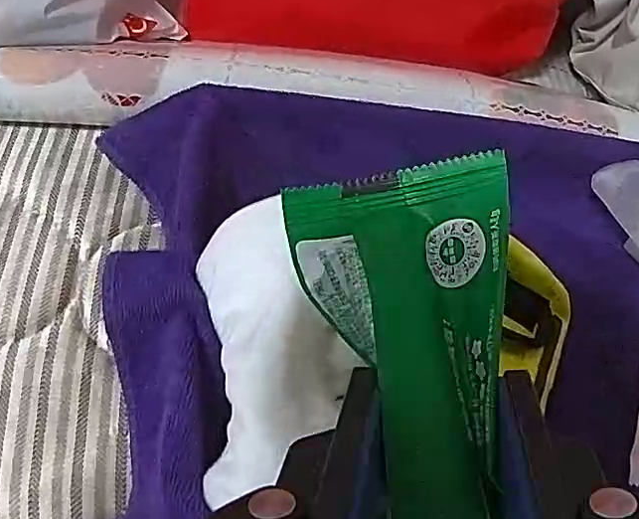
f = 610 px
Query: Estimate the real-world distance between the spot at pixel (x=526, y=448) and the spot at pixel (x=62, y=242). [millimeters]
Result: approx. 216 mm
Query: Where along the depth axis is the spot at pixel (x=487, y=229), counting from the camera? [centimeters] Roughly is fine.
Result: approx. 13 cm
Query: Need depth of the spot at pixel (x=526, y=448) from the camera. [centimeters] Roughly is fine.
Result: approx. 9 cm
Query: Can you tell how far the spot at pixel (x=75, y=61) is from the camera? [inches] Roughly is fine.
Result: approx. 10 in
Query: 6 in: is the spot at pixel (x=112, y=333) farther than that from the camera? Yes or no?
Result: yes
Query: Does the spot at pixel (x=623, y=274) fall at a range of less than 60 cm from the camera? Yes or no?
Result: yes
